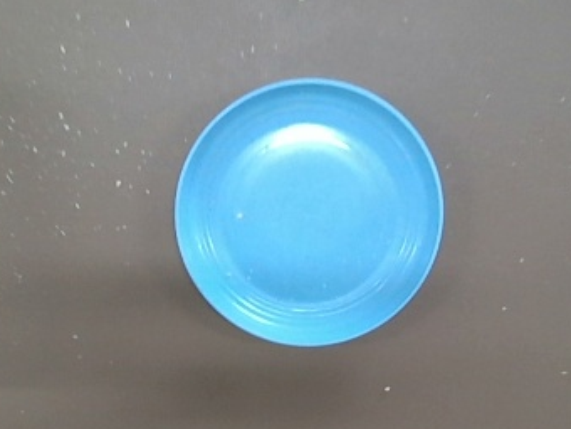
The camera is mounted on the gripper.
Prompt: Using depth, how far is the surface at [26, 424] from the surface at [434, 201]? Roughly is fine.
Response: 0.37 m

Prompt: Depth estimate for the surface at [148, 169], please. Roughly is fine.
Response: 0.50 m

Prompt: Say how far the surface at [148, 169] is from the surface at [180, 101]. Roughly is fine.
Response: 0.06 m

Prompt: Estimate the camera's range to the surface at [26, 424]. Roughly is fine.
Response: 0.52 m

